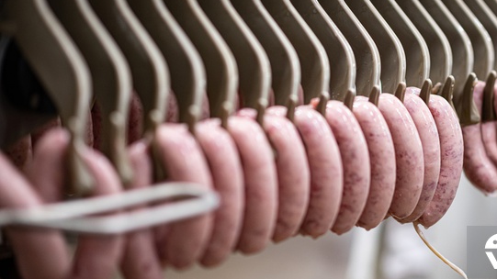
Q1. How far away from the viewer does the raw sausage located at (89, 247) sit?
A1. 0.774m.

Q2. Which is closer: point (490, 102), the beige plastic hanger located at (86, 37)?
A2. The beige plastic hanger located at (86, 37).

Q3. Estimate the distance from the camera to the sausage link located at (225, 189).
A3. 0.816m.

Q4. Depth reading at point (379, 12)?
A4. 1.075m.

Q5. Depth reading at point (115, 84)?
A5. 0.824m.

